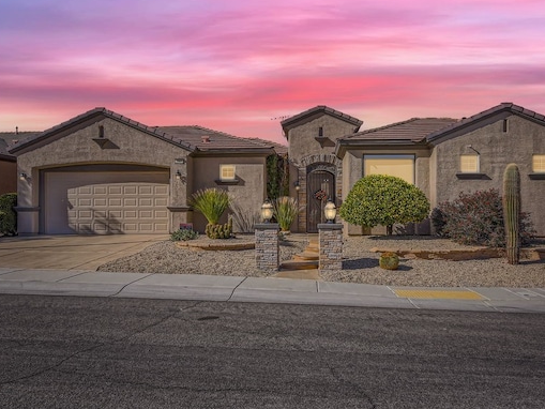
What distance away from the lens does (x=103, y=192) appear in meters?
20.9

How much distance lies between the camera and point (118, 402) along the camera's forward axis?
4703 millimetres

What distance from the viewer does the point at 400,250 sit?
14525mm

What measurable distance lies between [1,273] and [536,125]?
17.5 metres

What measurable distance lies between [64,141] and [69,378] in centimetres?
1704

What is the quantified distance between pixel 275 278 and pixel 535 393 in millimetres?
7366

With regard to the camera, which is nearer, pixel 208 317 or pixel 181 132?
pixel 208 317

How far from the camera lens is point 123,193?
20.9 meters

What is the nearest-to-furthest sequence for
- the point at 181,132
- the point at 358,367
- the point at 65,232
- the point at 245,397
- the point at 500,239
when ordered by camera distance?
the point at 245,397
the point at 358,367
the point at 500,239
the point at 65,232
the point at 181,132

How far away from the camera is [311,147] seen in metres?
23.0

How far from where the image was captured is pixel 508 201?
13.4 meters

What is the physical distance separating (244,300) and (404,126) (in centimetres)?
1293

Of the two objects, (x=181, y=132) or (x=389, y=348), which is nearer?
(x=389, y=348)

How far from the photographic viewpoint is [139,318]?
8.08m

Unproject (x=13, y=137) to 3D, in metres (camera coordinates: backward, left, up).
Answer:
(-32.47, 16.22, 4.19)

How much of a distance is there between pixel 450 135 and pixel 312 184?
6.78 metres

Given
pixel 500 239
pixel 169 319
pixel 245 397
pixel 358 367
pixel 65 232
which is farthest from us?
pixel 65 232

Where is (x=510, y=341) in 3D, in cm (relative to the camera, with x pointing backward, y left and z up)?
(-698, -333, -191)

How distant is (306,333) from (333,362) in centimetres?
135

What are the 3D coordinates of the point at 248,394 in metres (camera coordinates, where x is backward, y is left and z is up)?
(-4.90, 0.22, -1.83)

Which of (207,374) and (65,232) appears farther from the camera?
(65,232)

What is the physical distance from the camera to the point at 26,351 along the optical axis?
620cm

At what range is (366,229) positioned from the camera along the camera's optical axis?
60.8 ft
